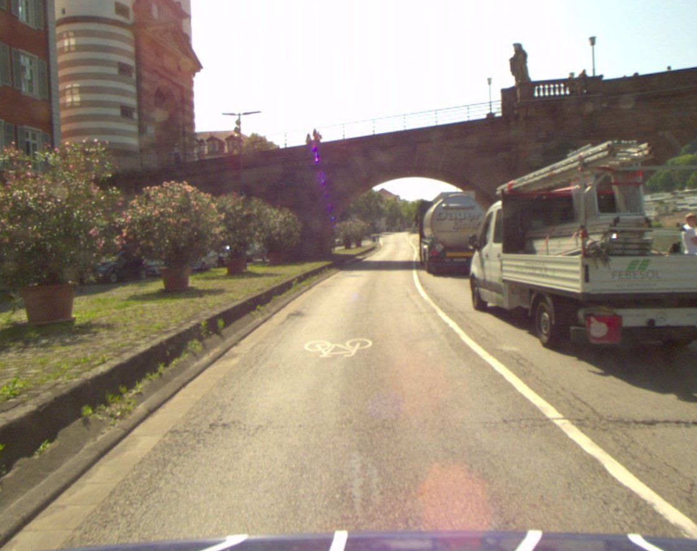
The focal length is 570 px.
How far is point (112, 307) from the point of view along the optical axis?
1249 centimetres

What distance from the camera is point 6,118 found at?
26.1 m

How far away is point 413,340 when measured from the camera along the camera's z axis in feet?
32.3

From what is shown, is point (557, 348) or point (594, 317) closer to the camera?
point (594, 317)

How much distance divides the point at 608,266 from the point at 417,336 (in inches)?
180

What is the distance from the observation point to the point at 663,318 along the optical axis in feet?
20.7

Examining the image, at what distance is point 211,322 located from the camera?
9.18m

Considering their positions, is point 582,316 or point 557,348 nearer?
point 582,316

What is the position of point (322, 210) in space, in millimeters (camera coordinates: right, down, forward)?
(-1584, -3974, 34289)

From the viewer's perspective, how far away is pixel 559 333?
7319mm

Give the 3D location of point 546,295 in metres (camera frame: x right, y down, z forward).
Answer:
(2.62, 0.26, 7.64)

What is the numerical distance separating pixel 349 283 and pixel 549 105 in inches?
634

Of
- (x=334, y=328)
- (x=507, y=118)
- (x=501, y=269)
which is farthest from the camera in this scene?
(x=507, y=118)

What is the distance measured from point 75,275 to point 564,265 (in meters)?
7.12

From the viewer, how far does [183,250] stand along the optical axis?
14.3 meters

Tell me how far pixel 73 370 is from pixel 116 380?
0.80m

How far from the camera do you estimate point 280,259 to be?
2854cm

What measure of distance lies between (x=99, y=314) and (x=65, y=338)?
9.57ft

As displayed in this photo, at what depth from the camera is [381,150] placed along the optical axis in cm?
3337

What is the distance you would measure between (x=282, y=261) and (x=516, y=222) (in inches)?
788

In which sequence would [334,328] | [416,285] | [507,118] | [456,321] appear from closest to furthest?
[334,328], [456,321], [416,285], [507,118]

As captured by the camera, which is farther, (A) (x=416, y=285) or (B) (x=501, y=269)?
(A) (x=416, y=285)

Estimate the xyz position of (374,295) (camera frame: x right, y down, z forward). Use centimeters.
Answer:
(79, 58, 1778)
